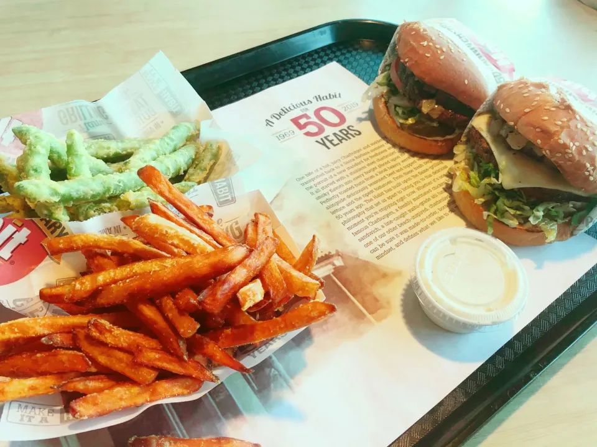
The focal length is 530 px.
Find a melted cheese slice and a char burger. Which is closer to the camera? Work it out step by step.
Melted cheese slice: pixel (520, 164), depth: about 34.2 cm
Char burger: pixel (426, 91), depth: about 38.8 cm
Depths: 34.2 < 38.8
Closer to the camera: melted cheese slice
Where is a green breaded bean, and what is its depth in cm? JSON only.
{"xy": [102, 181], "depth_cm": 28.6}
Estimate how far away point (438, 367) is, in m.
0.293
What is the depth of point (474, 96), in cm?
37.4
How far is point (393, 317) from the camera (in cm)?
31.1
